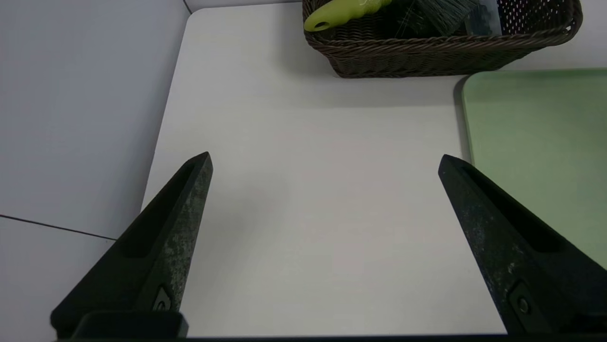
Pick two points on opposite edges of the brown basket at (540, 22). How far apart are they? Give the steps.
Physical span: about 27.2 cm
Edge pixels: (320, 52), (579, 28)
Span in the image = sqrt((579 - 320)^2 + (52 - 28)^2) = 260 px
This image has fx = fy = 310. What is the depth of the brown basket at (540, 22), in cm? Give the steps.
Depth = focal length * physical span / span in the image = 310 * 27.2 / 260 = 32.4 cm
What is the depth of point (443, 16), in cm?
35.3
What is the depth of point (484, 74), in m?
0.411
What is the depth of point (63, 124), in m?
0.315
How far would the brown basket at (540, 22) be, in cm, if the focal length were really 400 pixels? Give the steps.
Depth = focal length * physical span / span in the image = 400 * 27.2 / 260 = 41.8 cm
